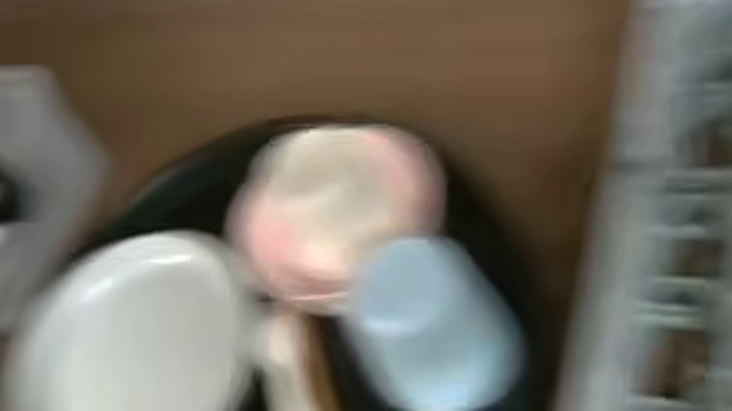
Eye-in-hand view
1. How far should the jaws open to grab the small white cup, in centimeters? No need to be exact.
8 centimetres.
2. please estimate depth for the small white cup
(Unit: centimeters) No need to be exact.
38 centimetres.
